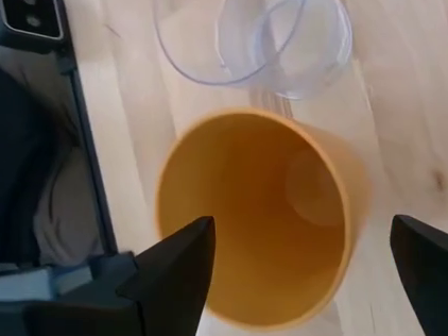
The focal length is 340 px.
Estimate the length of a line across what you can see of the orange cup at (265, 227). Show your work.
Actual size ~ 7.5 cm
Opposite edges: (196, 124), (320, 310)
Apparent size = sqrt((320 - 196)**2 + (310 - 124)**2) = 224 px
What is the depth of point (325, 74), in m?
0.20
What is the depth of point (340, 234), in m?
0.20
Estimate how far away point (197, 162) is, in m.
0.14
